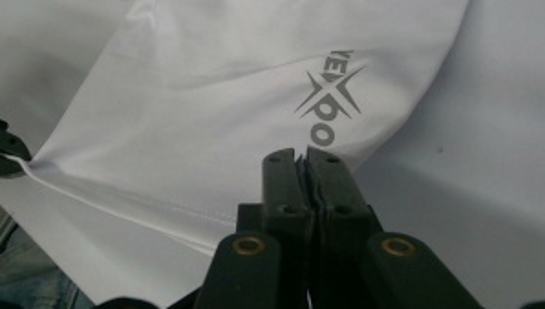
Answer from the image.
range the surface at <416, 41> to the surface at <293, 211>	109 millimetres
relative depth the surface at <50, 108> wrt the grey logo at <330, 101>	96 millimetres
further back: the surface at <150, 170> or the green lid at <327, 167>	not found
